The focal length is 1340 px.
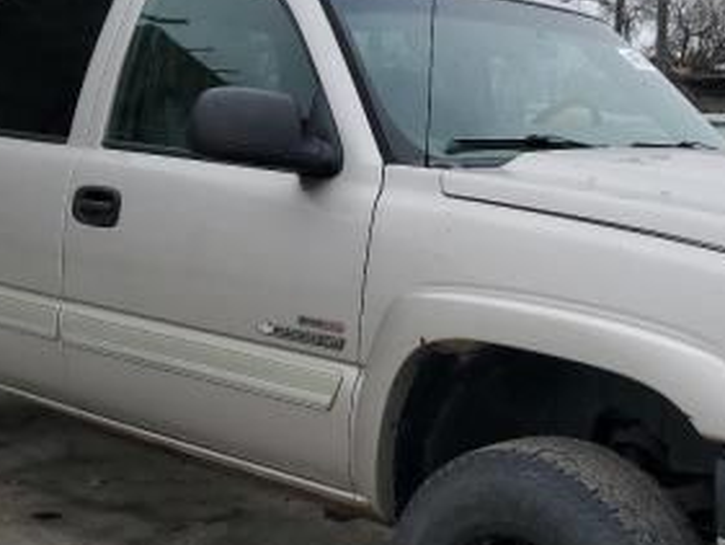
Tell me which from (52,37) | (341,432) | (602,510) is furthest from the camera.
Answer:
(52,37)

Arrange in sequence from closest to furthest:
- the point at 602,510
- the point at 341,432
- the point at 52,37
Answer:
the point at 602,510, the point at 341,432, the point at 52,37

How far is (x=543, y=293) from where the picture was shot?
2856 millimetres

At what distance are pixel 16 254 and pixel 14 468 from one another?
1656 millimetres

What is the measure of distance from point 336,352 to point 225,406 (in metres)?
0.46

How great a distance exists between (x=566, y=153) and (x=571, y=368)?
2.13 feet

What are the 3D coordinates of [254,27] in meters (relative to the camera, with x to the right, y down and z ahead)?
(-0.30, -0.68, 3.80)

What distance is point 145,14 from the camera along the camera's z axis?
4123mm

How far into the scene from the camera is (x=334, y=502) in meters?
3.47

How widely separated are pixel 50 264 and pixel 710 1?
56074 mm

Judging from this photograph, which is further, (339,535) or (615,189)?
(339,535)

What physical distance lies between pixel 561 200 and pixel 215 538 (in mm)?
2393

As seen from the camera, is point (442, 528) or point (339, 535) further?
point (339, 535)

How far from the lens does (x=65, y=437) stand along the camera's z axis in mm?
6152

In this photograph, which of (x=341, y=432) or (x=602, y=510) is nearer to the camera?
(x=602, y=510)

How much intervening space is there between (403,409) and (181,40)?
4.58ft

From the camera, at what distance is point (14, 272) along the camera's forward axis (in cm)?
431

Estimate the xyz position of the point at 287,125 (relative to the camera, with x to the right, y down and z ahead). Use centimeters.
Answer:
(-18, -35, 323)

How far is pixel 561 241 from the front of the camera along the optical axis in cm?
285

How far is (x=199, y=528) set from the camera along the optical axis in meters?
4.92

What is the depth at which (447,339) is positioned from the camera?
3031 millimetres

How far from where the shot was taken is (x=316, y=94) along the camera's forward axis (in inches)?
139

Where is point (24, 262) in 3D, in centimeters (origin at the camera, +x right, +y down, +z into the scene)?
(-105, -3, 427)
